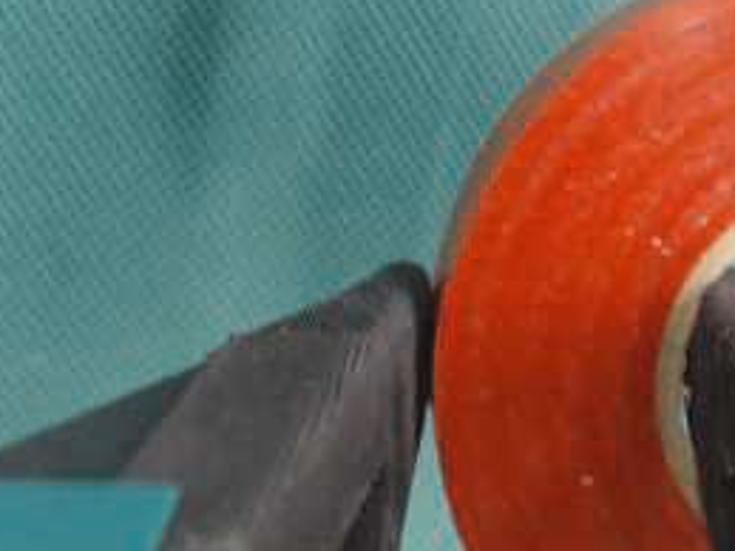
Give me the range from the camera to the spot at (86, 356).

8.8 in.

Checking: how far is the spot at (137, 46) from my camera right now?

8.5 in.

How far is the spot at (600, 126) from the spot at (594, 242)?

0.4 in.

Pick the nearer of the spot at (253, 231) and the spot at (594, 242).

The spot at (594, 242).

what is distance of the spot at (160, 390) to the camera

4.9 in.

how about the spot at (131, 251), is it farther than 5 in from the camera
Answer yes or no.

Yes.

